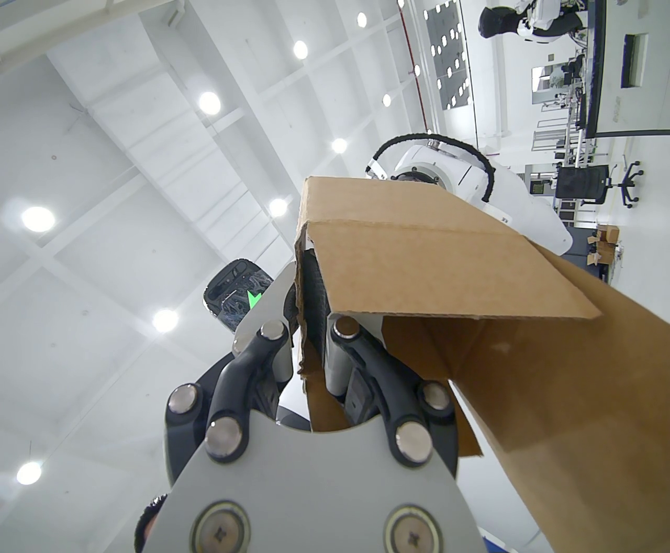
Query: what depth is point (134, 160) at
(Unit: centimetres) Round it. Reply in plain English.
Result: The distance from the camera to point (134, 160) is 277 cm.
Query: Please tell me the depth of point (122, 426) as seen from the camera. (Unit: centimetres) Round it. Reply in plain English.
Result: In camera coordinates, point (122, 426) has a depth of 369 cm.
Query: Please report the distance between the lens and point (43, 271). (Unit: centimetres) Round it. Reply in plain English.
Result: The camera sees point (43, 271) at a depth of 280 cm.
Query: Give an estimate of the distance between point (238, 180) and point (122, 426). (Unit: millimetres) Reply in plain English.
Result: distance from point (238, 180) to point (122, 426) is roughly 4060 mm
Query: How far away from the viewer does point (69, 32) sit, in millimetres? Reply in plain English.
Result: From the lens, point (69, 32) is about 1942 mm away.
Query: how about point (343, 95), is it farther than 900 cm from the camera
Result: No
